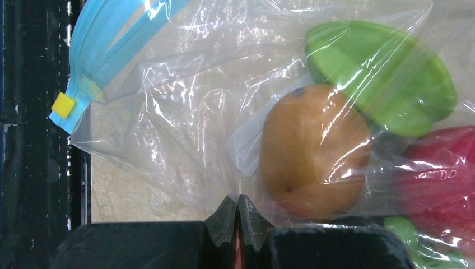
Input: Work out how far left or right the brown fruit is from the claw. [centimetres] Roughly is fine. Don't use digits.
Output: four centimetres to the right
Input: I'm aiming for the bag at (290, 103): left or right from here?
Output: right
Input: Tell me how far into the scene the brown fruit sits, measured from the camera. [centimetres] Roughly is fine. Don't use digits.
Output: twelve centimetres
